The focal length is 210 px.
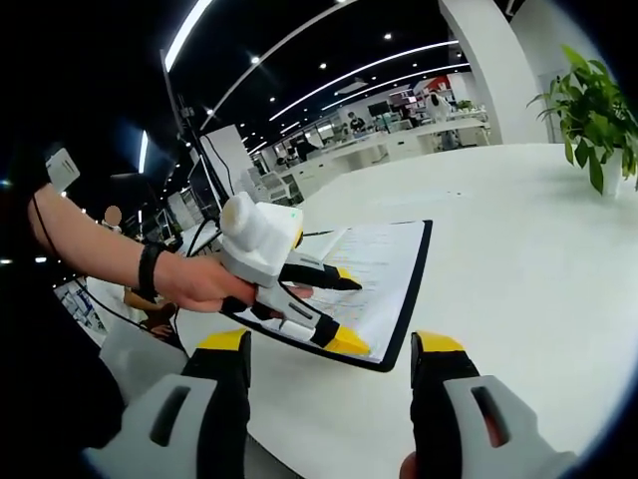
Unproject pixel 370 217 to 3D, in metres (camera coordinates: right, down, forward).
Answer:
(0.112, -0.071, 0.538)

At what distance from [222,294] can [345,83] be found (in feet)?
21.489

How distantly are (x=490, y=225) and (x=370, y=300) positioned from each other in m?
0.265

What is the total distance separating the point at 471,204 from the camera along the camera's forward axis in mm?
385

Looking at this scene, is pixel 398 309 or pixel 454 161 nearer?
pixel 398 309

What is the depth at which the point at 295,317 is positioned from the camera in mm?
191

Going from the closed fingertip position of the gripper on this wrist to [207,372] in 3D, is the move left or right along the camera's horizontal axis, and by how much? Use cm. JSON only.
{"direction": "left", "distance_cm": 4.6}

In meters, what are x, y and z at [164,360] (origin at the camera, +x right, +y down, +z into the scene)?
(-0.325, 0.233, 0.279)

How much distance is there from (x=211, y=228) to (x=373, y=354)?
702 mm

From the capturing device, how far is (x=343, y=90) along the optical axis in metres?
4.932

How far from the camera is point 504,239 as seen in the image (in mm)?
255

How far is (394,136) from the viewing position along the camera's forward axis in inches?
95.24

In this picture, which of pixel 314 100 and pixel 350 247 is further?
pixel 314 100

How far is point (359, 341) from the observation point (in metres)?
0.206

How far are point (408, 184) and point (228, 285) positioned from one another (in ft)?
2.064

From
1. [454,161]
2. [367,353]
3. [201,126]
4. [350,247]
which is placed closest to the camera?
[367,353]

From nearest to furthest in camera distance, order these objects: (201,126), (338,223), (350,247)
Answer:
(350,247)
(338,223)
(201,126)

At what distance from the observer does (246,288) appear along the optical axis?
198 mm

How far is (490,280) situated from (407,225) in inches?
8.95

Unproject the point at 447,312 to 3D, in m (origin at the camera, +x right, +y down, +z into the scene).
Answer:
(0.143, 0.082, 0.214)

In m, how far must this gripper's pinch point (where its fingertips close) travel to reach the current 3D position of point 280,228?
0.105

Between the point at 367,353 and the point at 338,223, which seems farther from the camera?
the point at 338,223

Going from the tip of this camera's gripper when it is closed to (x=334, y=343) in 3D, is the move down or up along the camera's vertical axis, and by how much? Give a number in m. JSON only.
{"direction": "down", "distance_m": 0.040}

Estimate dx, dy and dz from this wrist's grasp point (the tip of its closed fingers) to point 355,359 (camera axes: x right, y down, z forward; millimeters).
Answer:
(28, 71, 90)

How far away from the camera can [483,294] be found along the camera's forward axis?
0.204 meters

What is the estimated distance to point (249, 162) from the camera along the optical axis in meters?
4.506

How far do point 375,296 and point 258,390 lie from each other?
20.7 centimetres
